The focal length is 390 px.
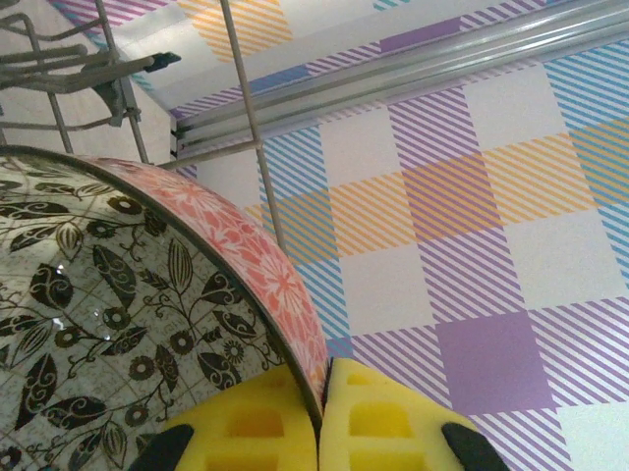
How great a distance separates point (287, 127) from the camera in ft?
1.615

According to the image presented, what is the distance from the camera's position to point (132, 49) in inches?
15.44

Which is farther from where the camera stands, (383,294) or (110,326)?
(383,294)

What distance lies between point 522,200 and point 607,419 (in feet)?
0.693

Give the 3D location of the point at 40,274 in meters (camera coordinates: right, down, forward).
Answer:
(-0.085, 0.012, 0.121)

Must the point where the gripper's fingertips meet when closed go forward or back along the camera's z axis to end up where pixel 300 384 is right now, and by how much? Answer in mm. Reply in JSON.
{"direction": "back", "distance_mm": 23}

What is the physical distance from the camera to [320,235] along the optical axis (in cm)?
44.9

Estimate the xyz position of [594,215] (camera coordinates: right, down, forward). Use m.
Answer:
(0.281, -0.021, 0.377)

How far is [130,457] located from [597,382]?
1.273ft

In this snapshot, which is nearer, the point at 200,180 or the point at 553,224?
the point at 553,224

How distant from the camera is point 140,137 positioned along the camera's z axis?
0.253 metres

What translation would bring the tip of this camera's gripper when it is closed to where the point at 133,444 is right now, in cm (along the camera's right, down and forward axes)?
(-6.1, 3.5, 3.5)

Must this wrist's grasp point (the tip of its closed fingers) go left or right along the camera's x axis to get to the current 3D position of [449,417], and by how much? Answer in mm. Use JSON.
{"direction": "right", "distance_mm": 22}

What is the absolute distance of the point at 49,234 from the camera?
11.6cm

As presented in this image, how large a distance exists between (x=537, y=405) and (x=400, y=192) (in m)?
0.246

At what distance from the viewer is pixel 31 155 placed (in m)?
0.074

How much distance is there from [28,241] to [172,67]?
14.51 inches

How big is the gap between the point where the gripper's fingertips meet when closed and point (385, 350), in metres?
0.324

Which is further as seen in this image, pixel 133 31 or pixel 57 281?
pixel 133 31

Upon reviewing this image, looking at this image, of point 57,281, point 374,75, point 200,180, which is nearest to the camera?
point 57,281

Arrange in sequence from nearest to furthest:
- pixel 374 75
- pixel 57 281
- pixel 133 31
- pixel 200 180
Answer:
pixel 57 281, pixel 133 31, pixel 374 75, pixel 200 180

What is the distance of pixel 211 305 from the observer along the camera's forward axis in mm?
126

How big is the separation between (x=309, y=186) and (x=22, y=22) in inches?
11.73

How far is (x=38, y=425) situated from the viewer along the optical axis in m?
0.122

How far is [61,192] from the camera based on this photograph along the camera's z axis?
10.2 centimetres

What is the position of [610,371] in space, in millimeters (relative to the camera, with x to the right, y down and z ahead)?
(269, 121, 342)

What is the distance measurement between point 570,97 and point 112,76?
442 millimetres
